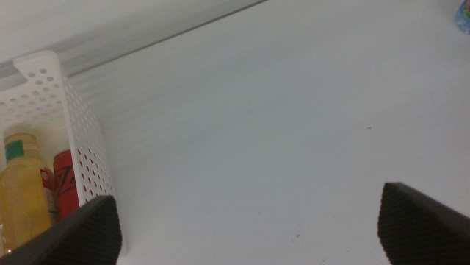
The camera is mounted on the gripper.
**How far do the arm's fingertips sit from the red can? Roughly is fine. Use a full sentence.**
The distance separating the red can from the fingertips is 15 in.

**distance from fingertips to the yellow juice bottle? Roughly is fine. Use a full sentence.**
The yellow juice bottle is located 15 in from the end effector's fingertips.

